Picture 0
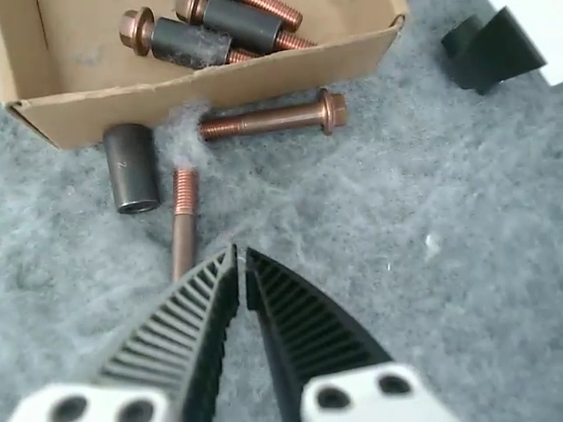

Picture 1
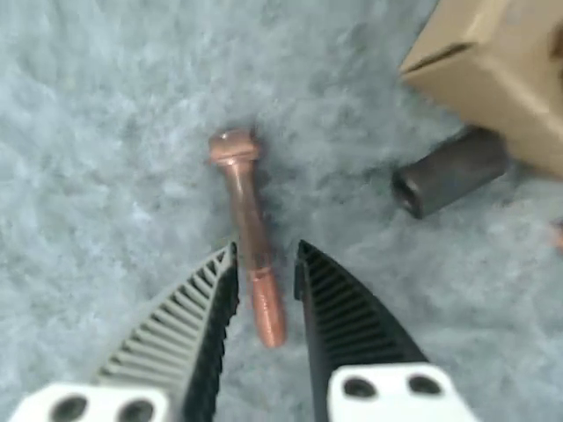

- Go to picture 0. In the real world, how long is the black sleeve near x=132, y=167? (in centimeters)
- The longest visible dimension of the black sleeve near x=132, y=167 is 3.8 cm.
